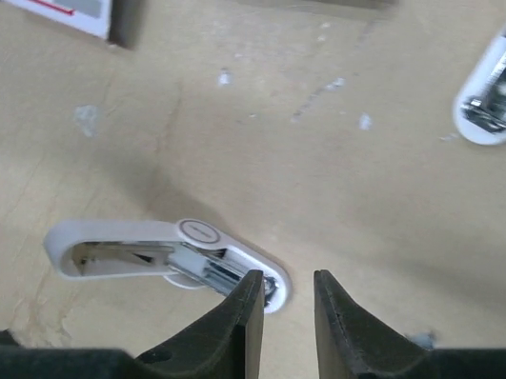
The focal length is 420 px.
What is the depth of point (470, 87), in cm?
16.4
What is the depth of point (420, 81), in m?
0.176
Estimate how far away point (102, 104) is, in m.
0.221
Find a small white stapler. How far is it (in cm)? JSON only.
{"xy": [182, 251], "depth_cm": 20.5}
